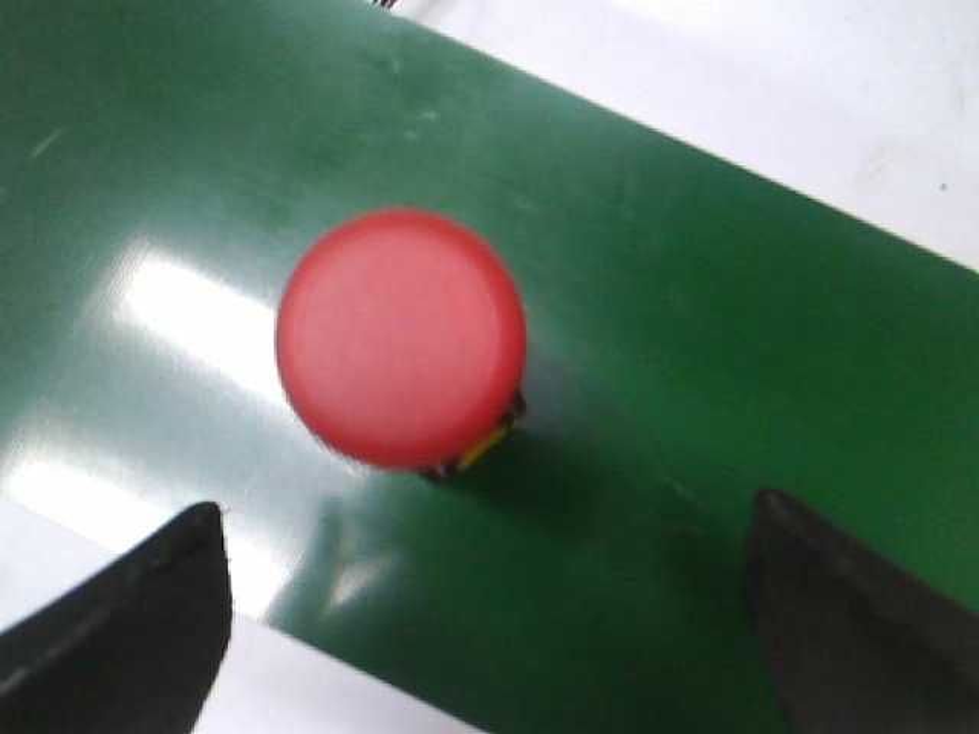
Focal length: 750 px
> To reach the red button at x=403, y=332, how far do I go left or right, up or down, forward or back? I need it in inches. Answer in JSON. Positive means left and down and forward.
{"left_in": 0.5, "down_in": -1.7, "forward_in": -0.7}
